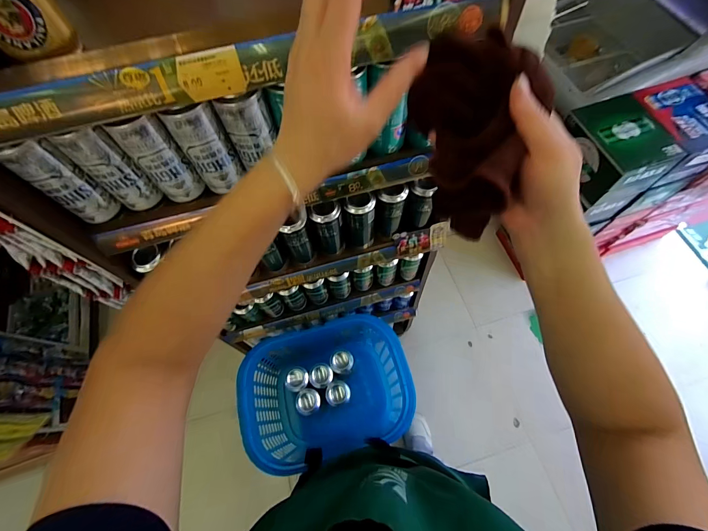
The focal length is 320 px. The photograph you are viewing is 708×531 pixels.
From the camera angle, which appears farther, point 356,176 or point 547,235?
point 356,176

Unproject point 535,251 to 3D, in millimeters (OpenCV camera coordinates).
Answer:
(160, -12, 284)

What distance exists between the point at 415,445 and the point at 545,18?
4.540 feet

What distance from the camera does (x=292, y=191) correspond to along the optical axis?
25.2 cm

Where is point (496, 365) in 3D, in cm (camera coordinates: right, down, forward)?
(66.3, 46.9, 149.6)

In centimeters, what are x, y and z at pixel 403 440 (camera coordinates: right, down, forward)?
(20.7, 72.7, 133.4)

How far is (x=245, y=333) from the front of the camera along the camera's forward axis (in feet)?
3.179

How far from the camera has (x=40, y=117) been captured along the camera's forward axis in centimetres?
31.3

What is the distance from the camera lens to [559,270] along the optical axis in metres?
0.279

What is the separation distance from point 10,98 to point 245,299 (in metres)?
0.520

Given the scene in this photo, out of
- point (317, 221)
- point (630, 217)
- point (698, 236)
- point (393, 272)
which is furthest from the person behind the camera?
point (698, 236)

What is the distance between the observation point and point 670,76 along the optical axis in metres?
1.094

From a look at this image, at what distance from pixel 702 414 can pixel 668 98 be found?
58.63 inches

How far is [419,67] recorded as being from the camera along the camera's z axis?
0.756ft

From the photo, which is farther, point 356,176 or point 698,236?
point 698,236

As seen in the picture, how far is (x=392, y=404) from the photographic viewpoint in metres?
0.984

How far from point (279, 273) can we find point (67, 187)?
39.8 cm

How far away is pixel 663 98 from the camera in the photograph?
104.1cm

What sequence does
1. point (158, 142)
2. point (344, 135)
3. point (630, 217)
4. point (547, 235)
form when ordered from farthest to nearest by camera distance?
point (630, 217) → point (158, 142) → point (547, 235) → point (344, 135)

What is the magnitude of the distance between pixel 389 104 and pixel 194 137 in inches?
11.93

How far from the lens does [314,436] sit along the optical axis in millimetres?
980

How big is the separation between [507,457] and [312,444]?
910mm

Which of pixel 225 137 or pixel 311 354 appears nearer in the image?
pixel 225 137
